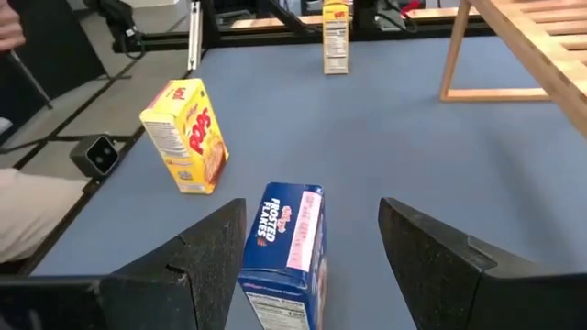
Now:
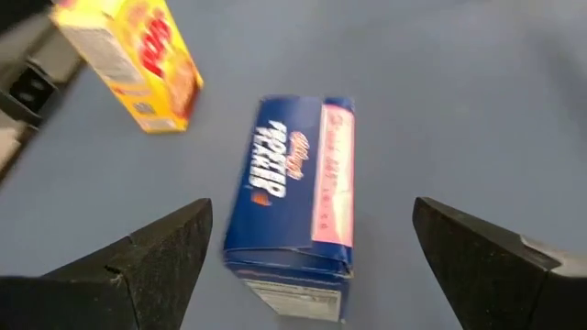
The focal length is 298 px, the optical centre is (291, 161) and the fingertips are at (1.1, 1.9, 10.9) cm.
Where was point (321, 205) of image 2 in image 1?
[294, 248]
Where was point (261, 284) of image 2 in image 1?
[257, 298]
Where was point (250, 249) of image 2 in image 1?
[252, 269]
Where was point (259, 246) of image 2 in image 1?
[257, 267]
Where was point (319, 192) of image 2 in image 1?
[294, 241]
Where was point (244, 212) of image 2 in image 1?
[251, 248]
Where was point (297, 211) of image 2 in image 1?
[280, 250]
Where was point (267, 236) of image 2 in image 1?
[262, 263]
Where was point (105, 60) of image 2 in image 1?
[166, 143]
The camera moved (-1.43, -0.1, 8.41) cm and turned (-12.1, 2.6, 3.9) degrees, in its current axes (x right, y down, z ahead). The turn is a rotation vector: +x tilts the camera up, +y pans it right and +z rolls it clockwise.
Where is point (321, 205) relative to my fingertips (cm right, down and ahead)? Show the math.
Match in image 1: (294, 248)
Lens distortion: small
Corrected for the turn = (294, 248) rotated by (12.1, -2.6, -3.9) degrees = (284, 183)
Shift in x = 284 - 321 = -37 px
Pixels from centre = 284 - 291 = -7 px
Depth = (focal length * move right - pixels from centre * move ahead) / shift = (298 * (-1.43) - (-7) * 8.41) / (-37) = (-426.14 - (-58.87)) / (-37) = -367.27 / (-37) = 9.9 cm
Right of the camera = (x - centre x) * depth / focal length = (321 - 291) * 9.9 / 298 = 1.0 cm
Down from the camera = (y - centre y) * depth / focal length = (205 - 161) * 9.9 / 298 = 1.5 cm
Offset = (right, down, depth) - fingertips = (1.0, 1.5, 9.9) - (1.1, 1.9, 10.9) = (-0.1, -0.4, -1.0) cm
Would closing now pinch that exact spot? yes
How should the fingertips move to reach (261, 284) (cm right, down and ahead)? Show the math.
Match in image 1: (257, 298)
Lens distortion: small
Corrected for the turn = (257, 298) rotated by (12.1, -2.6, -3.9) degrees = (253, 230)
Shift in y = 230 - 284 = -54 px
Pixels from centre = 230 - 161 = 69 px
Depth = (focal length * move down - pixels from centre * move ahead) / shift = (298 * (-0.1) - 69 * 8.41) / (-54) = (-29.8 - 580.29) / (-54) = -610.09 / (-54) = 11.3 cm
Right of the camera = (x - centre x) * depth / focal length = (261 - 291) * 11.3 / 298 = -1.1 cm
Down from the camera = (y - centre y) * depth / focal length = (284 - 161) * 11.3 / 298 = 4.7 cm
Offset = (right, down, depth) - fingertips = (-1.1, 4.7, 11.3) - (1.1, 1.9, 10.9) = (-2.2, 2.8, 0.4) cm
Would closing now pinch that exact spot? no
